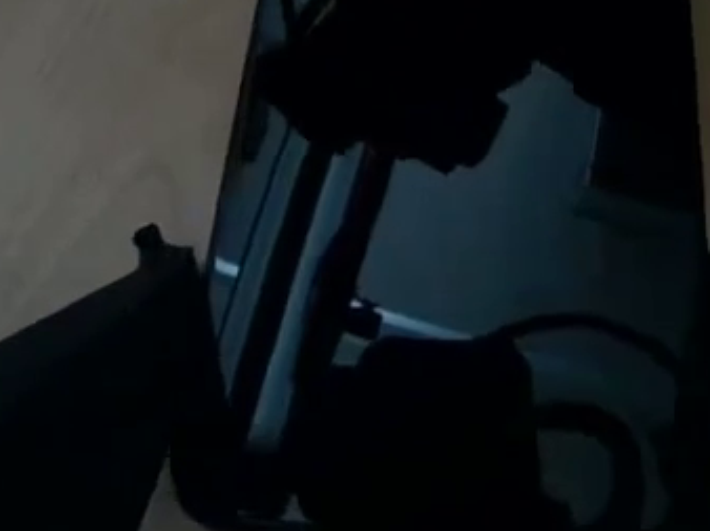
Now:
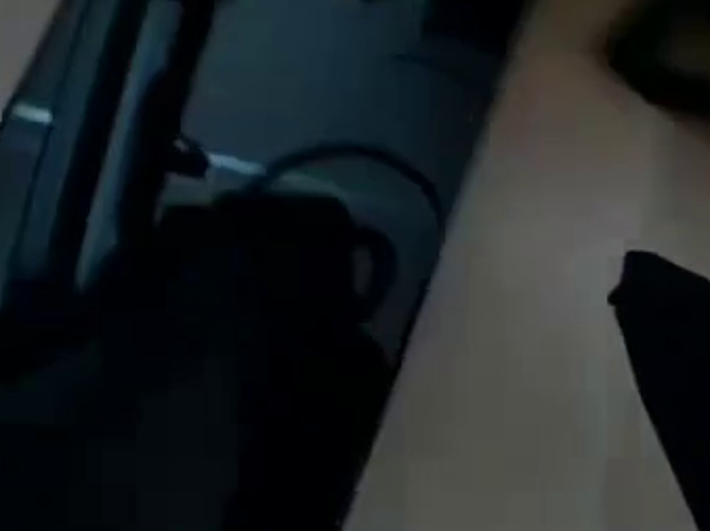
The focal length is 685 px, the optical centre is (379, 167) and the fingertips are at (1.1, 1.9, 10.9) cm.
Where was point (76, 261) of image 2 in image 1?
[252, 418]
